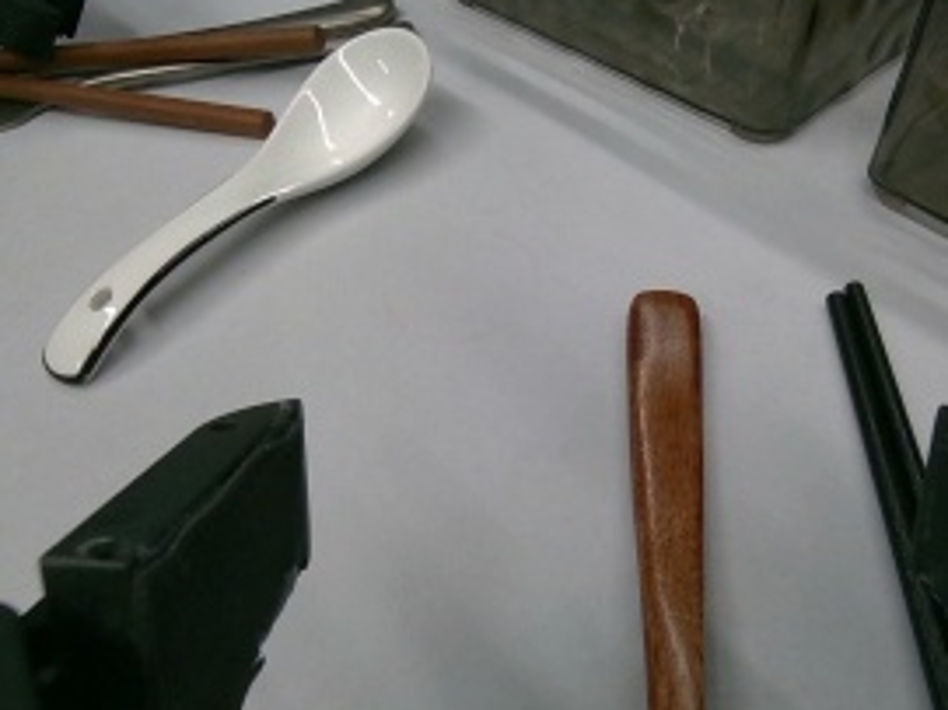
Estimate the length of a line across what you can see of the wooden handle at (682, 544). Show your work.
Actual span ~ 1.2 cm
Endpoints: (640, 546), (706, 544)
Span in pixels = sqrt((706 - 640)**2 + (546 - 544)**2) = 66 px
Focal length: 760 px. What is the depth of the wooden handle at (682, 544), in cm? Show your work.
Distance = focal length * actual span / span in pixels = 760 * 1.2 / 66 = 13.8 cm
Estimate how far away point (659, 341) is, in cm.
16.3
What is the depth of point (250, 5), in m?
0.296
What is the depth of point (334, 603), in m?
0.138
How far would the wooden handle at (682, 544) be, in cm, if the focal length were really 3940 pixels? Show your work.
Distance = focal length * actual span / span in pixels = 3940 * 1.2 / 66 = 71.6 cm
